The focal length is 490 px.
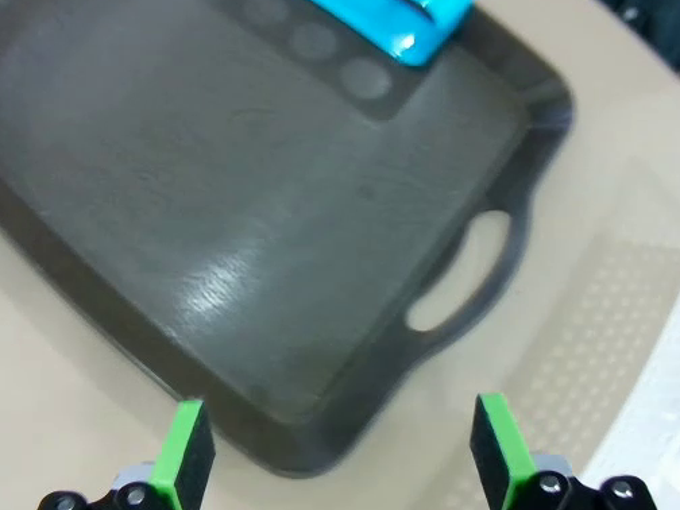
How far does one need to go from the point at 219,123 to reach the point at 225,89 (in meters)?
0.022

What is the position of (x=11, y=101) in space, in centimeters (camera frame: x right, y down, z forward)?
(-20.7, -9.9, 25.0)

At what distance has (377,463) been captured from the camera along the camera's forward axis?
250 mm

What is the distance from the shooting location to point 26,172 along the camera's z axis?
24.5 centimetres

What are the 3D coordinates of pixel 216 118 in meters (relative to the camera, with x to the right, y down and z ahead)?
(-0.070, -0.078, 0.264)

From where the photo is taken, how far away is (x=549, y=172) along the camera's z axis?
293 mm

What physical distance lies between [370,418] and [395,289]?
0.072 meters

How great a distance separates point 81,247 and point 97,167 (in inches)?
1.82

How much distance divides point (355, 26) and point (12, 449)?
32.7cm

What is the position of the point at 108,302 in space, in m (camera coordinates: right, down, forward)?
(-0.118, 0.024, 0.231)

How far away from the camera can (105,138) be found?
0.834 feet

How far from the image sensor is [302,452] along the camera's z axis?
0.227 meters

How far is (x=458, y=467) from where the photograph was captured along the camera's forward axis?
0.834 ft

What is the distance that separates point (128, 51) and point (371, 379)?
23.9 centimetres

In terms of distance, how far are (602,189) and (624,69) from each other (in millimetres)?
114

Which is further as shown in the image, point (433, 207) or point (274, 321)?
point (433, 207)

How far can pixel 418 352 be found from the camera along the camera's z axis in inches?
9.25

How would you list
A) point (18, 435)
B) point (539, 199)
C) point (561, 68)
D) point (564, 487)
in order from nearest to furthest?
1. point (564, 487)
2. point (18, 435)
3. point (539, 199)
4. point (561, 68)

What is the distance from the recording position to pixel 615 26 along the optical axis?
32.8 centimetres

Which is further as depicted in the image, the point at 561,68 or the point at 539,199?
the point at 561,68

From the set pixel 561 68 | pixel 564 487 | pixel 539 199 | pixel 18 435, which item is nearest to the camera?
pixel 564 487

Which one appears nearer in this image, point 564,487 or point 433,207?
point 564,487

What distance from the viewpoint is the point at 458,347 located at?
0.266 meters
